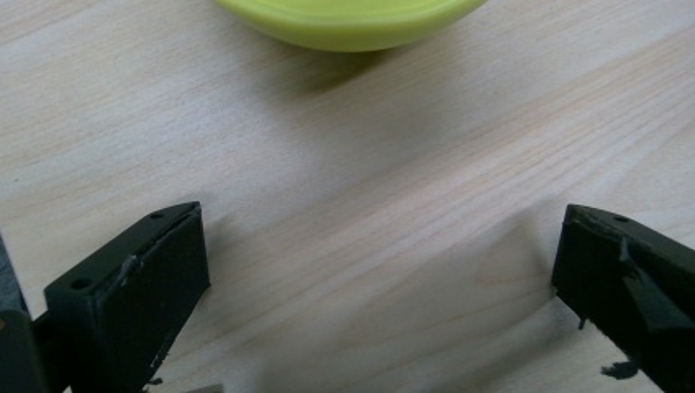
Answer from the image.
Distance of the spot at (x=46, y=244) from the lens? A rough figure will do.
4 inches
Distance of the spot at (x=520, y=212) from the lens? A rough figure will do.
4 inches
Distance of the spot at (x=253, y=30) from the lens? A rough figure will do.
4 inches
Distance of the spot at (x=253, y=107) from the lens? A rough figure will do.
4 inches
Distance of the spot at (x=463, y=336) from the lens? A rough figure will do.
4 inches
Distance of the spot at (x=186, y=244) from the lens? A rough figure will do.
3 inches
